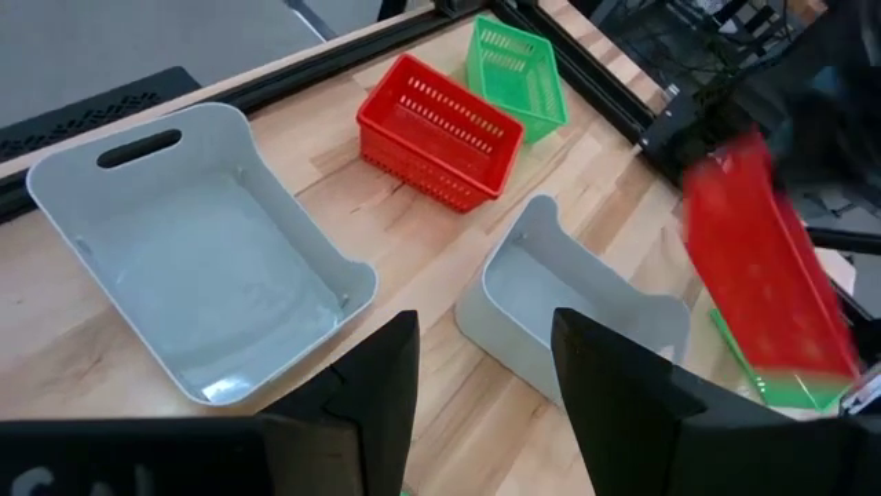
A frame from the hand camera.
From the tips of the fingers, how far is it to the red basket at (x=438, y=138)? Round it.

Distance is 0.42 meters.

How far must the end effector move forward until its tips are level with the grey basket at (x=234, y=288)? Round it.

About 0.22 meters.

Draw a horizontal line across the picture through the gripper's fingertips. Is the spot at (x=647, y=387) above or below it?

The spot at (x=647, y=387) appears below the gripper's fingertips in the picture.

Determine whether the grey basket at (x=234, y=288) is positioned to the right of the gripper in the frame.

No.

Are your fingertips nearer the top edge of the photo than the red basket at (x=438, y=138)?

No.

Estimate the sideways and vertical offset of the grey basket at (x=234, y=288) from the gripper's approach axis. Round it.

Move 0.18 meters left and 0.09 meters down.

